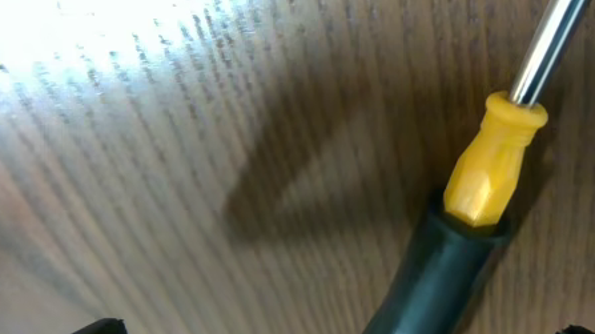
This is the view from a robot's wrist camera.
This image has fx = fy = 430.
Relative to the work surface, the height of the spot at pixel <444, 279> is 1.5cm.
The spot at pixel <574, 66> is 0.0cm above the work surface.
